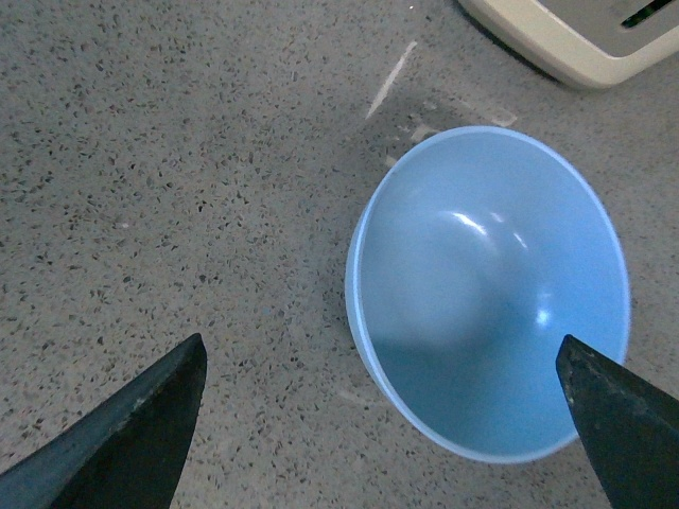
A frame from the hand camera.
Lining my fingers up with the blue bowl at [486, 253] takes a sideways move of 7 cm right.
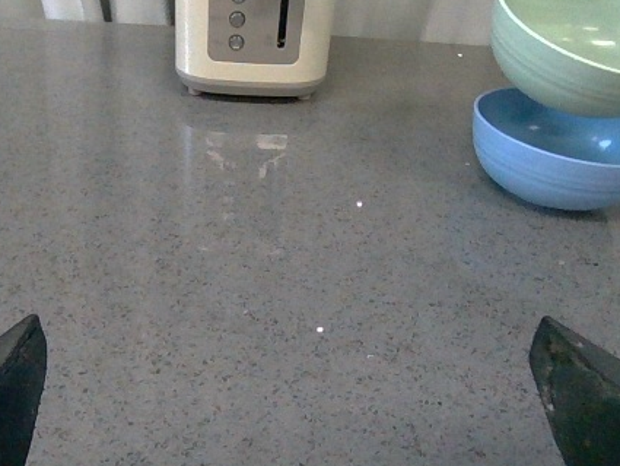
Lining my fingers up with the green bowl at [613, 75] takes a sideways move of 22 cm right.
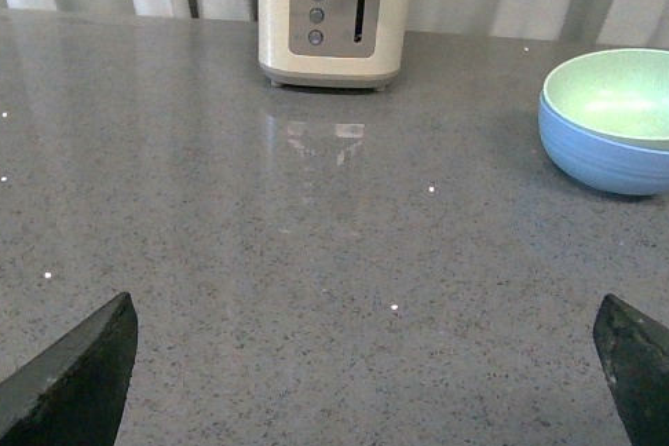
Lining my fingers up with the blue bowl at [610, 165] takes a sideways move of 20 cm right.
